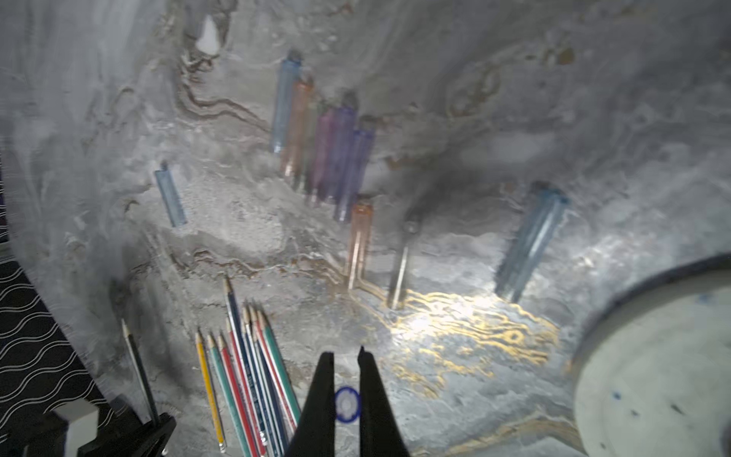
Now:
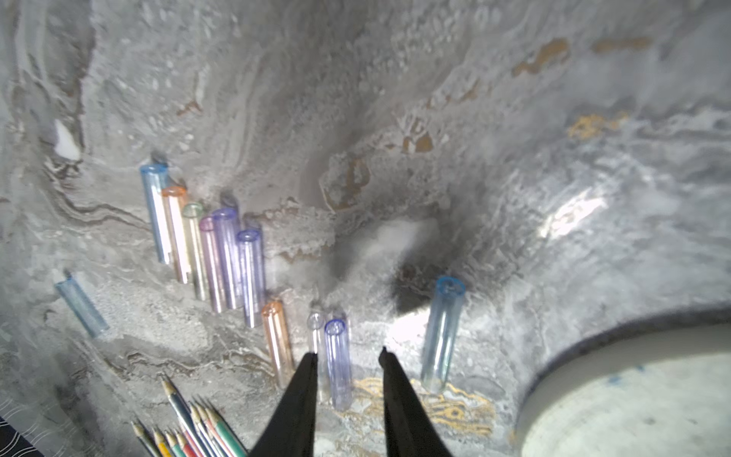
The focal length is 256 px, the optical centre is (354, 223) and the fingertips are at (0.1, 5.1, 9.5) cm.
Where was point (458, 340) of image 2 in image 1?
[541, 258]
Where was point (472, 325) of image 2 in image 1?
[560, 244]
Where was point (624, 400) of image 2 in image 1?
[710, 320]
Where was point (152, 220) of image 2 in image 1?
[272, 113]
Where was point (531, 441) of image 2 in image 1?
[597, 360]
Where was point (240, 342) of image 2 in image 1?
[313, 246]
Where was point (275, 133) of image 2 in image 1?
[418, 39]
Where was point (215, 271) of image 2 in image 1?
[318, 167]
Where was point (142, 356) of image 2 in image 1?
[209, 254]
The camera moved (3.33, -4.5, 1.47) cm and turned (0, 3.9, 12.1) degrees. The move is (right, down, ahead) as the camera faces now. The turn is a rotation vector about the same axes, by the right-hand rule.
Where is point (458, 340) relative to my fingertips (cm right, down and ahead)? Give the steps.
In image 1: (541, 258)
Lens distortion: small
With the camera's turn undone = (541, 258) rotated by (0, -3.9, -12.1) degrees = (519, 220)
Shift in y = 220 − 340 = -120 px
Pixels from centre = 220 − 223 = -3 px
Depth = (focal length × move down − pixels from centre × move ahead) / shift = (256 × (-4.5) − (-3) × 1.47) / (-120) = (-1152 − (-4.41)) / (-120) = -1147.59 / (-120) = 9.6 cm
Right of the camera ≈ 3.9 cm
Down from the camera ≈ 4.1 cm
Offset = (right, down, depth) − fingertips = (3.9, 4.1, 9.6) − (0.1, 5.1, 9.5) = (3.8, -1.0, 0.1) cm
Is that point where the fingertips would close? maybe
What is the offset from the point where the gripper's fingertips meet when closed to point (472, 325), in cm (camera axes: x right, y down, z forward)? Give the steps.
In image 1: (560, 244)
Lens distortion: small
With the camera's turn undone = (560, 244) rotated by (0, -3.9, -12.1) degrees = (533, 203)
Shift in y = 203 − 325 = -122 px
Pixels from centre = 203 − 223 = -20 px
Depth = (focal length × move down − pixels from centre × move ahead) / shift = (256 × (-4.5) − (-20) × 1.47) / (-122) = (-1152 − (-29.4)) / (-122) = -1122.6 / (-122) = 9.2 cm
Right of the camera ≈ 4.3 cm
Down from the camera ≈ 3.4 cm
Offset = (right, down, depth) − fingertips = (4.3, 3.4, 9.2) − (0.1, 5.1, 9.5) = (4.2, -1.7, -0.3) cm
Is that point where the fingertips would close? maybe
